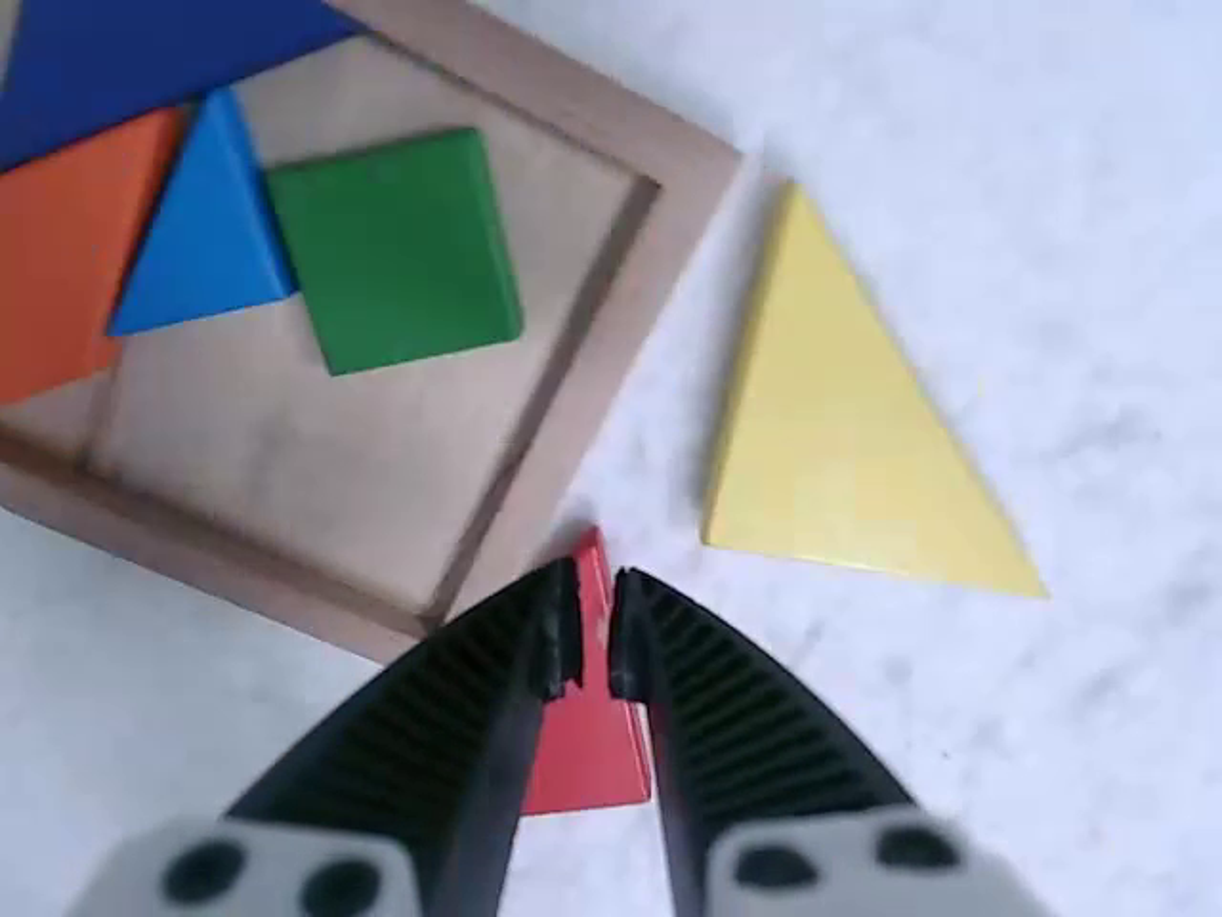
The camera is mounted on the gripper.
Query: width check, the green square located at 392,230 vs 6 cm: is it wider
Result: no
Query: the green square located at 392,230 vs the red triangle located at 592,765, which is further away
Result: red triangle
